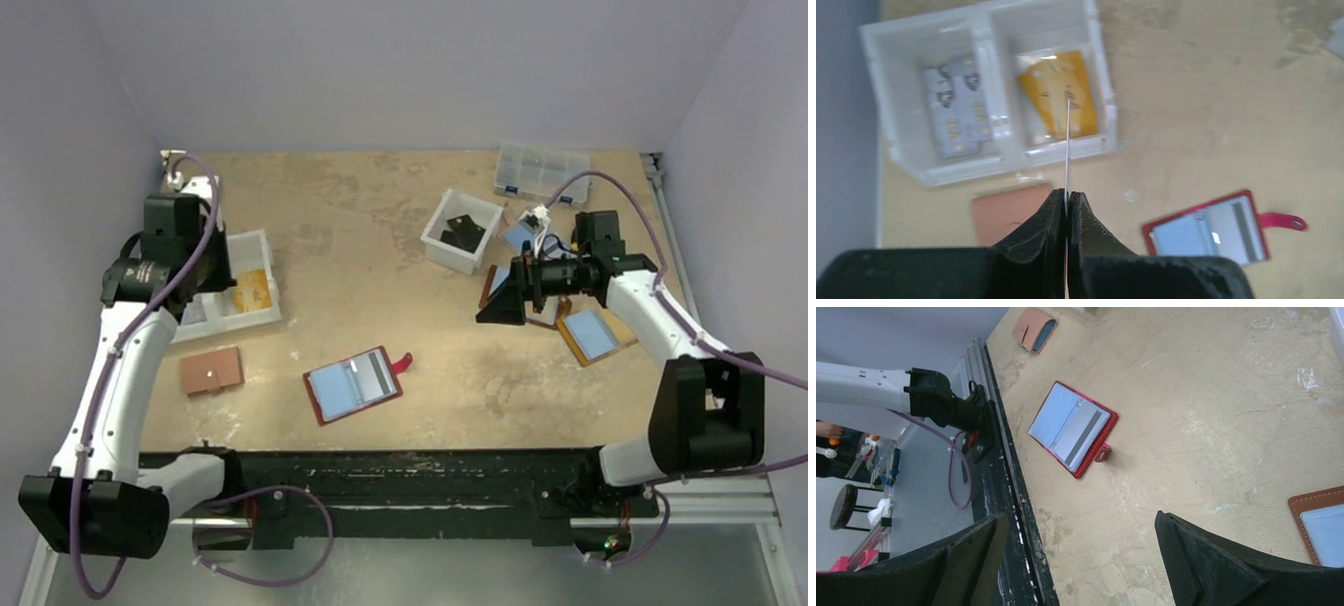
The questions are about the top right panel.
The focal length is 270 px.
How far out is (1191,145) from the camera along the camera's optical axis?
1.199 ft

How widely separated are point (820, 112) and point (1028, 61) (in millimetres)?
246

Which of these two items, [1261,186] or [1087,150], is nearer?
[1087,150]

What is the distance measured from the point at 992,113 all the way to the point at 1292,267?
17.97 inches

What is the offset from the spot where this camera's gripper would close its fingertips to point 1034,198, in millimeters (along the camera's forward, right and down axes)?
(197, -55, 38)

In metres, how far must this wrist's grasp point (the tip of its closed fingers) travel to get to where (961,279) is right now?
0.119

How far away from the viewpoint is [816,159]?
0.305 meters

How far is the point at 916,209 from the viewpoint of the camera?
0.364 metres

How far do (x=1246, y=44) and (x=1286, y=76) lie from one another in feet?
0.231

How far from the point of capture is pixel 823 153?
1.023ft

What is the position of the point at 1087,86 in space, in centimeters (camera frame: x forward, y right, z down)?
(34.9, 0.6, -8.3)

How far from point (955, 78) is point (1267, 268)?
50.4cm

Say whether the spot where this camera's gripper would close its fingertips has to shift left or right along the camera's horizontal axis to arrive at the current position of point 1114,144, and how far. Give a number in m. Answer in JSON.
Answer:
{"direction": "right", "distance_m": 0.044}

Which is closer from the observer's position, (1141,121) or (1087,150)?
(1087,150)

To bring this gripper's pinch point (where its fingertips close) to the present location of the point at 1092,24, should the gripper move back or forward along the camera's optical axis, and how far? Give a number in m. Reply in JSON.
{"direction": "forward", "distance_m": 0.130}

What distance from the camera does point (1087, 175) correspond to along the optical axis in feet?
1.198

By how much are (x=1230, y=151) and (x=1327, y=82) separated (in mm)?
163

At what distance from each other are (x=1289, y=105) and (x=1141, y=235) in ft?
0.888

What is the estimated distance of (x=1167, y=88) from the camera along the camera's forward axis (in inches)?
14.19

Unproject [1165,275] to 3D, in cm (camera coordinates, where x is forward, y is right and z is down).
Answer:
(3.1, 0.9, 1.4)

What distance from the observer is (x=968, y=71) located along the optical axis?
346mm

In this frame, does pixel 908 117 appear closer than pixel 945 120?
Yes

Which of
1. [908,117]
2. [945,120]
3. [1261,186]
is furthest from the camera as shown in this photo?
[1261,186]

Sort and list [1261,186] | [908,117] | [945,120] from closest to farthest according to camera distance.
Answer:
[908,117] → [945,120] → [1261,186]

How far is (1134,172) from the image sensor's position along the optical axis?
14.42 inches

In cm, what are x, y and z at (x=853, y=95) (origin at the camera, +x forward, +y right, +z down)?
(34.3, -29.8, -7.2)

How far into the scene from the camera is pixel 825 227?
318 millimetres
